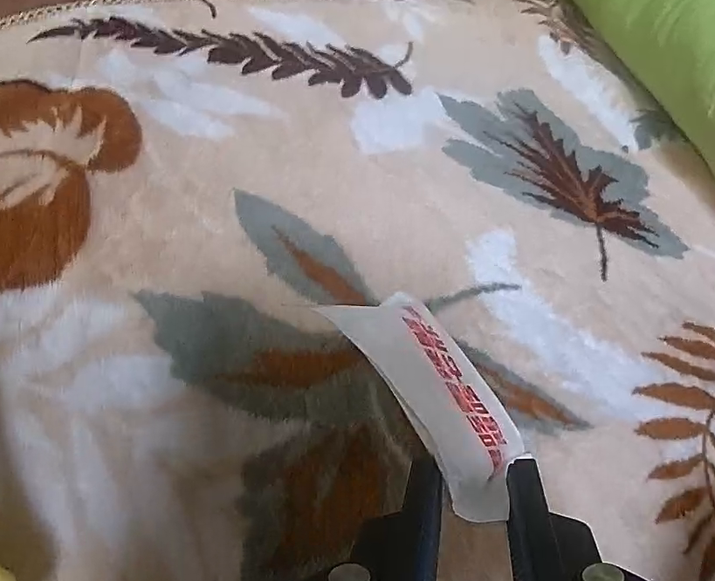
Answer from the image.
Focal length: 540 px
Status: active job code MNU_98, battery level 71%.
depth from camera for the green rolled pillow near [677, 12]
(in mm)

272

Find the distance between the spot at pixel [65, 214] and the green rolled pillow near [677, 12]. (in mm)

356

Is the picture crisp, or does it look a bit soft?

It looks a bit soft, with fine detail slightly smeared.

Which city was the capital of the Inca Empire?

Cusco was the capital of the Inca Empire.

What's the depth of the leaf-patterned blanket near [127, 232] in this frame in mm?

184

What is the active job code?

The active job code is MNU_98.

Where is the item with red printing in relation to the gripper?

It is between the two black jaws of the gripper, sticking out past their tips.

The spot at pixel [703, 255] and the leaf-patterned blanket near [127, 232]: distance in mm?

305

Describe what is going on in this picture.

A black gripper is at the bottom of the view, with a pale, paper-like item with red printing between its jaws. Behind it is a soft cream fabric patterned with leaves in grey-green, brown and rust. Part of a bright green object shows in the top right corner.

